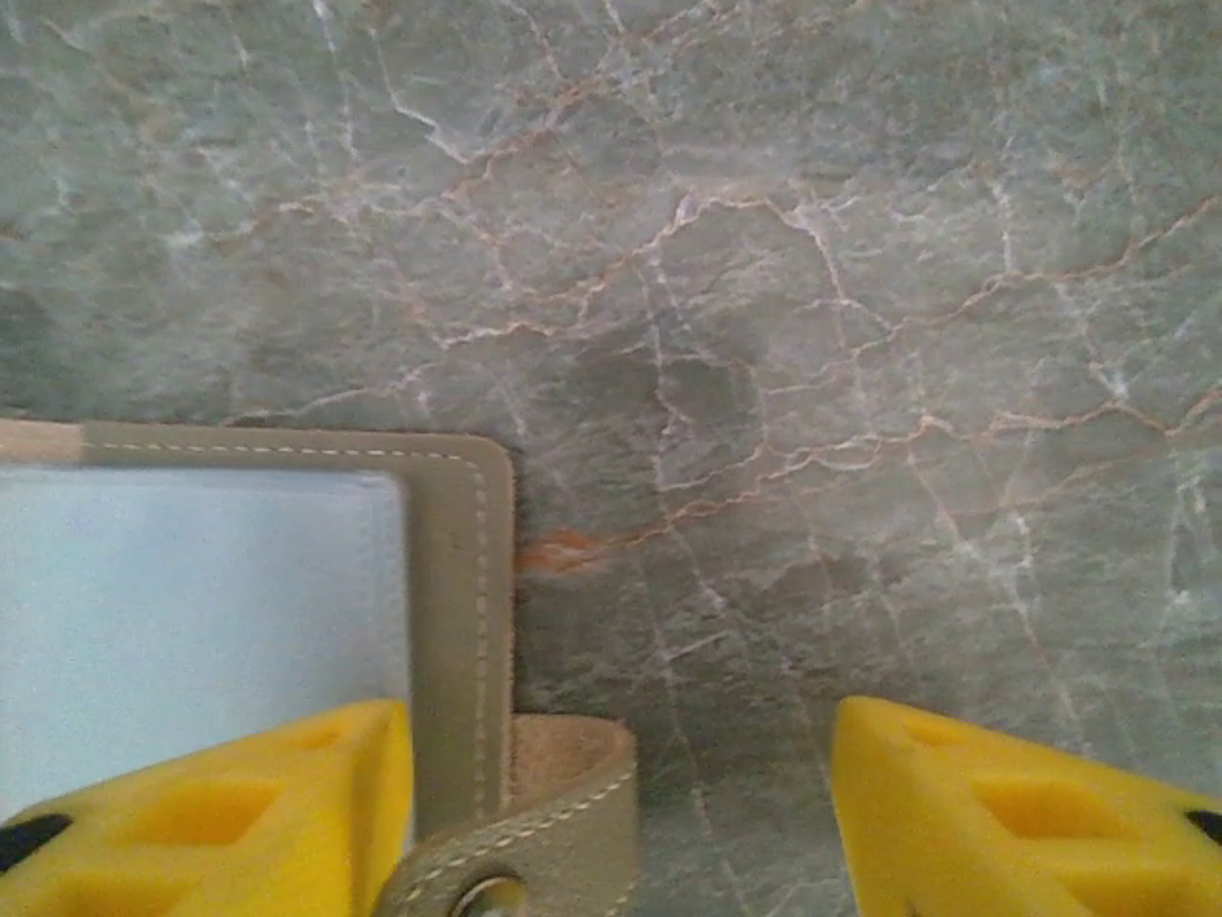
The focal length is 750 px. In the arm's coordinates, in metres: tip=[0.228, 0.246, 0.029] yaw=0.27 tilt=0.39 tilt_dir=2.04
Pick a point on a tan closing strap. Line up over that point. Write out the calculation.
Tan closing strap: at (543, 831)
Going straight down, the gripper lands at: (628, 691)
Gap right in the image: about -0.008 m
Gap up in the image: about -0.007 m
Image right, in the arm's axes = (cos(yaw), sin(yaw)) = (cos(0.27), sin(0.27)) = (0.964, 0.267)
Image up, in the arm's axes = (-sin(yaw), cos(yaw)) = (-0.267, 0.964)
Move = gap right * image right + gap up * image up = -0.008 * (0.964, 0.267) + (-0.007) * (-0.267, 0.964) = (-0.006, -0.009) m
Target = tip + move = (0.228, 0.246) + (-0.006, -0.009) = (0.222, 0.237) m
Distance to move = sqrt((-0.006)^2 + (-0.009)^2) = 0.011 m
Already lined up (within 0.02 m)? 0.011 < 0.02, so yes
